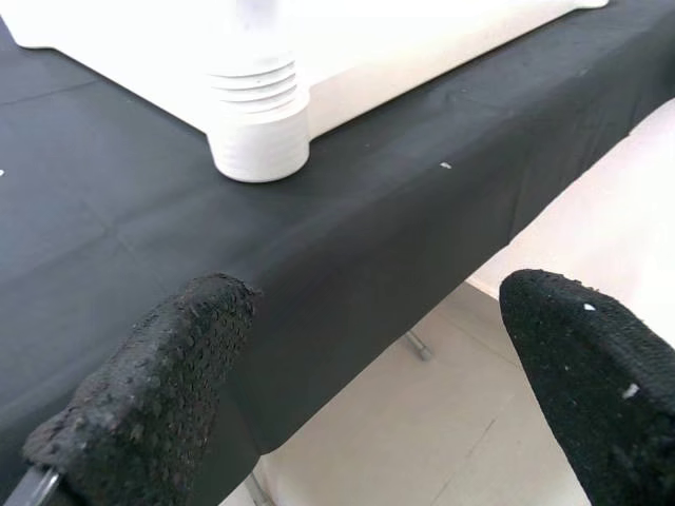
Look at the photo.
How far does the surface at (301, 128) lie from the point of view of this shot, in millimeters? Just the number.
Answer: 210
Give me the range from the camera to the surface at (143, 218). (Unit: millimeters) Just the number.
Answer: 212
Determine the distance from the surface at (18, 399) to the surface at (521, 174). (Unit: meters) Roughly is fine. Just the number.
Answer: 0.29
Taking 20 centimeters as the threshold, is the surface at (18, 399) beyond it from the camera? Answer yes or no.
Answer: No.
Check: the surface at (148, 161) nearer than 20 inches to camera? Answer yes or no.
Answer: Yes.
